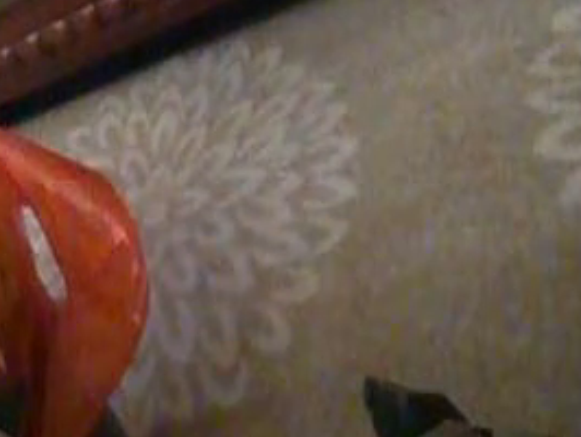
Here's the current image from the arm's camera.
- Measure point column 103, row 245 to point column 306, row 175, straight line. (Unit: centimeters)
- about 37.6 centimeters
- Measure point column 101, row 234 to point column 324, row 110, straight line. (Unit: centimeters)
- about 43.3 centimeters
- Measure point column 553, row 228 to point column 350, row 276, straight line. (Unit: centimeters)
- about 16.3 centimeters
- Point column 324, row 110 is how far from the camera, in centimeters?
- about 78.8 centimeters
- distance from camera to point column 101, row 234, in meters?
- about 0.390 meters
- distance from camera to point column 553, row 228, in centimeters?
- about 61.7 centimeters
